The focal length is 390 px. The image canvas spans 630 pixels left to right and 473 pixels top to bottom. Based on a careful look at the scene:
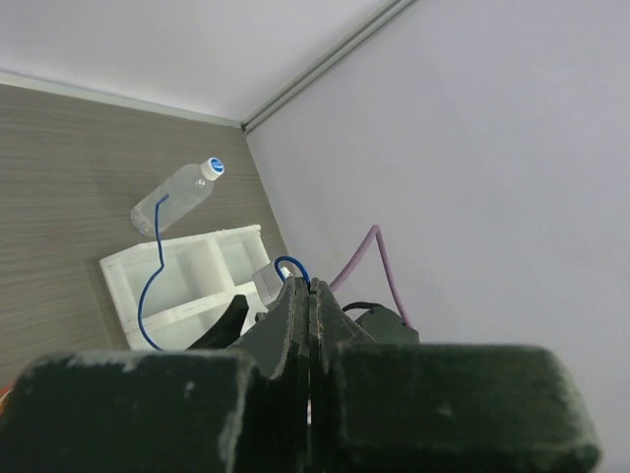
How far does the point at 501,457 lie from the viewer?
0.029 metres

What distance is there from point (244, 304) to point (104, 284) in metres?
0.353

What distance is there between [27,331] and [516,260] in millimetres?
815

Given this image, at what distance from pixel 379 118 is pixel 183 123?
1.478 ft

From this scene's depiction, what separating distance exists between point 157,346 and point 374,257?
0.512 meters

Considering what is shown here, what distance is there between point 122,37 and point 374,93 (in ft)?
1.698

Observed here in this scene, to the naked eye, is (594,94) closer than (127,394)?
No

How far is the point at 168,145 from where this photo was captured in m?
0.828

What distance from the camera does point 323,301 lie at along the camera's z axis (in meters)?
0.116

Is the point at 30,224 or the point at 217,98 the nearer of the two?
the point at 30,224

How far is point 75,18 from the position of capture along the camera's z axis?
0.586m

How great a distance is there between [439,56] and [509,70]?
14.3 cm

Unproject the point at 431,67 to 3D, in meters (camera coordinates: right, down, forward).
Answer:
(0.242, -0.358, 0.804)

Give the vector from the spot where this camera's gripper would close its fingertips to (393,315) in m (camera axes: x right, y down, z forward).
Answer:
(0.075, 0.053, 0.208)

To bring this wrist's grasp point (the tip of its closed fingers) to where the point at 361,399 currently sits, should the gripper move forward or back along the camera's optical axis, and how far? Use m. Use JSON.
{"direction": "back", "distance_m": 0.117}

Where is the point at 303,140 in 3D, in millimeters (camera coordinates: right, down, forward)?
(-32, -254, 1000)

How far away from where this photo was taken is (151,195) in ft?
2.160

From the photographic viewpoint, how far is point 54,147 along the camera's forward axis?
2.076 ft

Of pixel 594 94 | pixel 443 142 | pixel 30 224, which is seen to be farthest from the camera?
pixel 443 142

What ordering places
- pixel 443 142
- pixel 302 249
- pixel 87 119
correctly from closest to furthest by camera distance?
pixel 87 119 → pixel 443 142 → pixel 302 249

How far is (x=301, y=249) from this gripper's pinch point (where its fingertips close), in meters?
0.887

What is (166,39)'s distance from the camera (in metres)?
0.696

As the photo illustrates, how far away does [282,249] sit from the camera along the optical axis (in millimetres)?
984

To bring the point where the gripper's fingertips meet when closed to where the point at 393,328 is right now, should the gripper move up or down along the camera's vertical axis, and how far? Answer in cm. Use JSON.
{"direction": "down", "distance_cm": 6.3}

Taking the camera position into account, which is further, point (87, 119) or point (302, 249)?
point (302, 249)

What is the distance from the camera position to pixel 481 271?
2.576ft

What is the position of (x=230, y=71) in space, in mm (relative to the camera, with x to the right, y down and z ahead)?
(-188, -369, 850)
